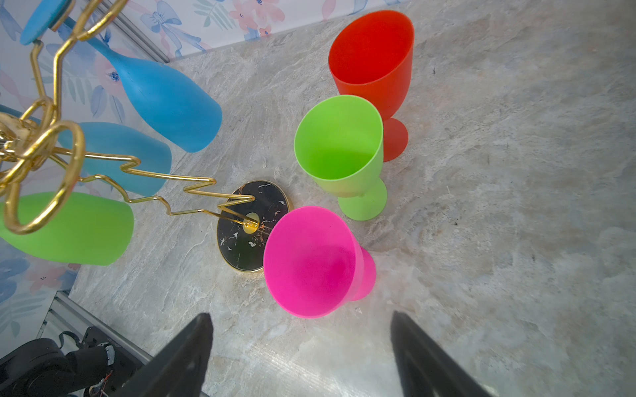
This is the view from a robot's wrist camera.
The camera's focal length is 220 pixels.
1. camera to the point at (373, 169) distance pls
In inches, please.
about 8.0 inches
2. What depth would a depth sensor at the camera report for the point at (266, 43), in inches?
about 22.3 inches
3. Roughly how far is the point at (266, 43) from the point at (452, 243) in the actual scene, in inches?
about 22.9 inches
